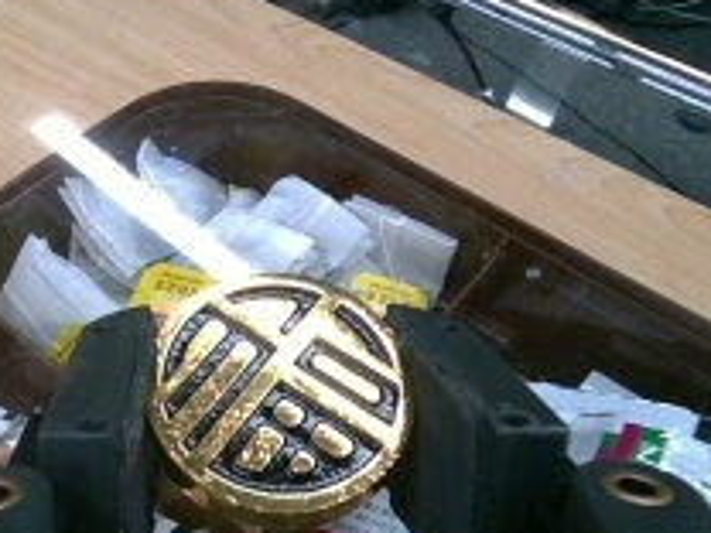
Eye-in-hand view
1. Depth reading at point (405,131)?
364 mm
2. Looking at this photo, would you say point (5,486) is nearer to the camera than point (579,264)? (yes/no)
yes
3. How far are point (5,486) and point (459,398) from each other?
46 mm
4. Give the depth of point (586,237) relative to the camera.
337 mm
5. how far away is point (459,398) from the camera in this shot
80 mm
6. Need to know the nearer one: point (111,398) or point (534,193).
point (111,398)
7. Calculate the distance from point (579,264) to point (586,237).
105 mm
